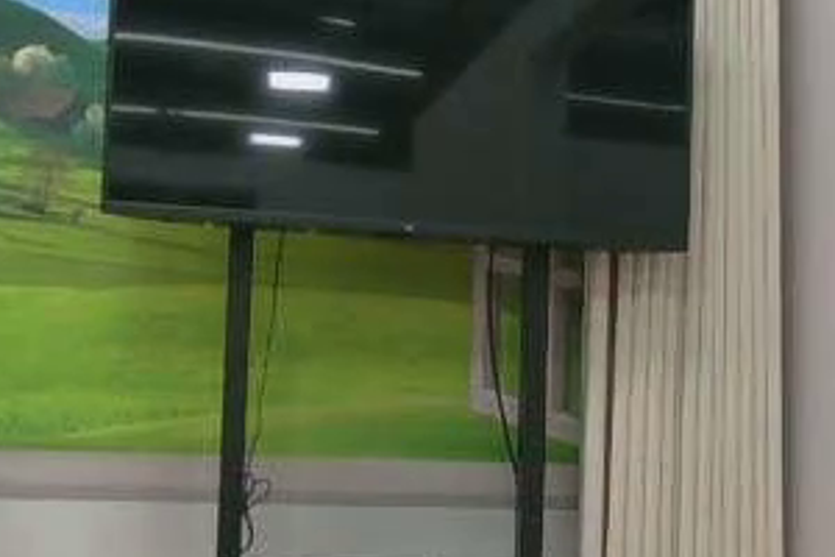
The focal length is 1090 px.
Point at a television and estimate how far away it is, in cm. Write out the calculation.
Location: (396, 57)
Endpoints: (109, 35), (692, 78)
Apparent span = sqrt((692 - 109)**2 + (78 - 35)**2) = 585 px
Real span ~ 95.1 cm
Distance from the camera = focal length * real span / apparent span = 1090 * 95.1 / 585 = 177.2 cm
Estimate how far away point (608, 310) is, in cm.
192.4
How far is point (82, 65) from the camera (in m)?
1.925
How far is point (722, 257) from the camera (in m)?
1.944
